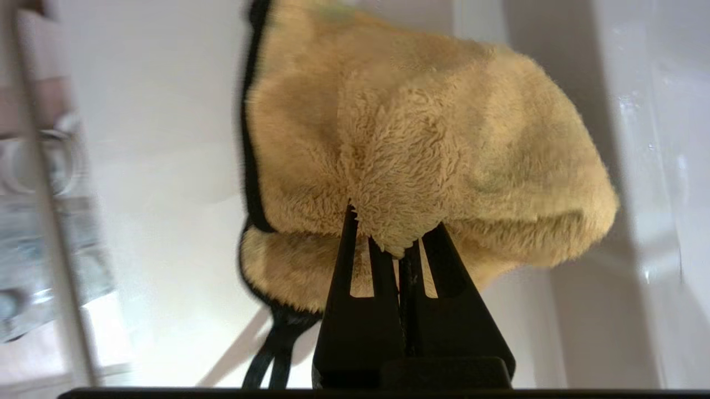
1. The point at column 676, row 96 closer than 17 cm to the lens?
No.
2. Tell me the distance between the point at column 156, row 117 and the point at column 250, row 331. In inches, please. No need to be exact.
5 in.
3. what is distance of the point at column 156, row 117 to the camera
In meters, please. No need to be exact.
0.19 m.
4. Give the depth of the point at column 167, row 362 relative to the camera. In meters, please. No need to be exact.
0.19 m.
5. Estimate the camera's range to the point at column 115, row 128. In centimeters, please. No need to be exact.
19 cm.
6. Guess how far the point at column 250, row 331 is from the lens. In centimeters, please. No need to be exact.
19 cm.
